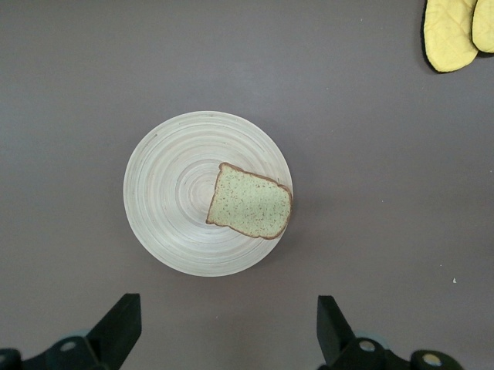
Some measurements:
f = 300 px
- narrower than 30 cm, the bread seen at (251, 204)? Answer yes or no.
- yes
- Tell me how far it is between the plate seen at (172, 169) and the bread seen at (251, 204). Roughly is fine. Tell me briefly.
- approx 16 cm
